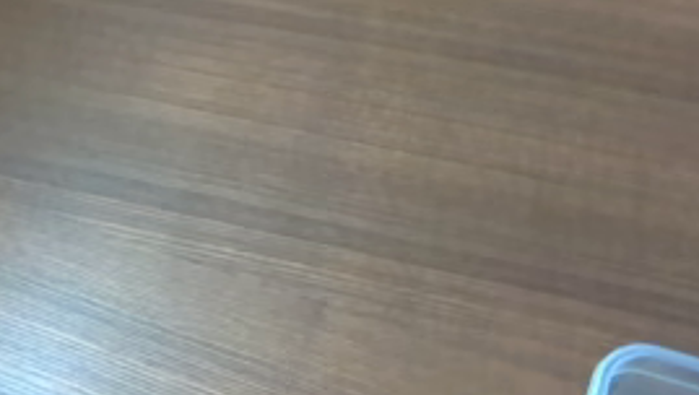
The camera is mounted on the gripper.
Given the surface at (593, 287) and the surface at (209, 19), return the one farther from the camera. surface at (209, 19)
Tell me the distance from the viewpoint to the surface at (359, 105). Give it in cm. 51.2
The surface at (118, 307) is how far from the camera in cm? 44.2
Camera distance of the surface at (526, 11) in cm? 55.1
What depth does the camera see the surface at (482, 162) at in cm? 49.9
